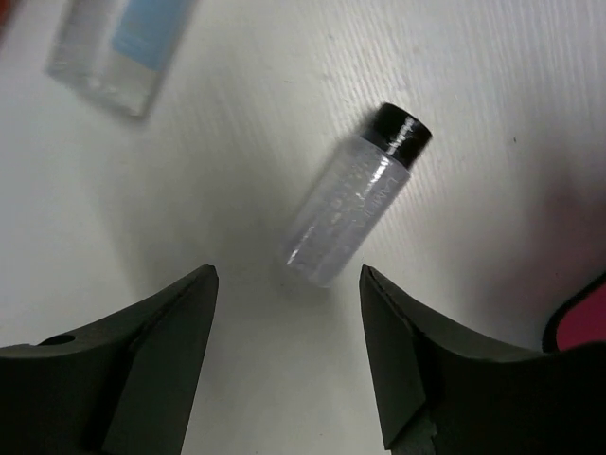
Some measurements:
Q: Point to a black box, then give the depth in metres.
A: I can't see the black box here.
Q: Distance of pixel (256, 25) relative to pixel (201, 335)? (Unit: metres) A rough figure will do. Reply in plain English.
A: distance from pixel (201, 335) to pixel (256, 25) is roughly 0.15 metres
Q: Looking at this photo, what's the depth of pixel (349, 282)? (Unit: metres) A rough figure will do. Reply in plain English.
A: The distance between the lens and pixel (349, 282) is 0.22 metres.
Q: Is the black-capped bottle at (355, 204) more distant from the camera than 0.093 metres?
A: Yes
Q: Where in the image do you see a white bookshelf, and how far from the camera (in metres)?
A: This photo doesn't show any white bookshelf.
